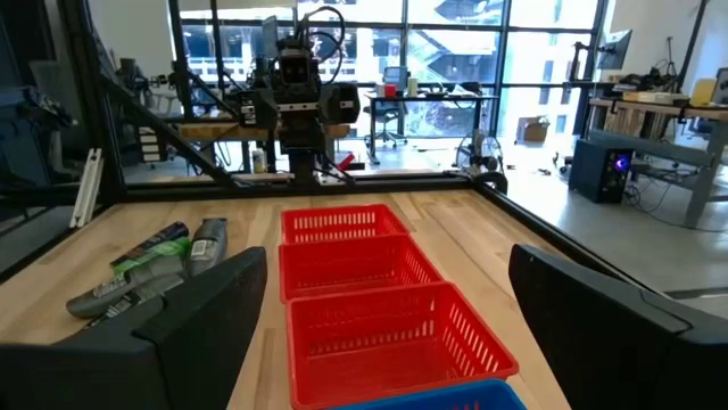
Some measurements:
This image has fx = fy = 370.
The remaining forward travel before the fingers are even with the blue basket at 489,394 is 7.7 centimetres.
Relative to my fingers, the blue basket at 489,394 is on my right.
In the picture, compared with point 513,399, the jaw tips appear higher.
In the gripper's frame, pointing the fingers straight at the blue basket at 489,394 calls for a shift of 6.9 centimetres to the right and 13.6 centimetres down.
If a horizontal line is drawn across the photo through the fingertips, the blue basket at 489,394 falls below it.
